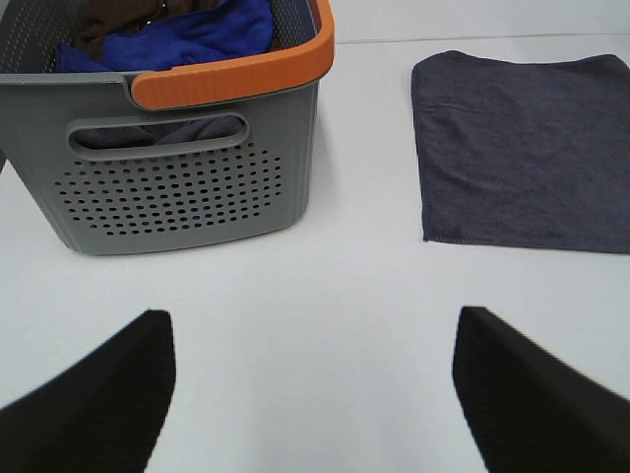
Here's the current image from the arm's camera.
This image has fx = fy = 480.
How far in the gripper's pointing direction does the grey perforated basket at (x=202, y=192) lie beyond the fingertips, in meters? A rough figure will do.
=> around 0.27 meters
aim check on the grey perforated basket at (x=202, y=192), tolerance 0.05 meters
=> no
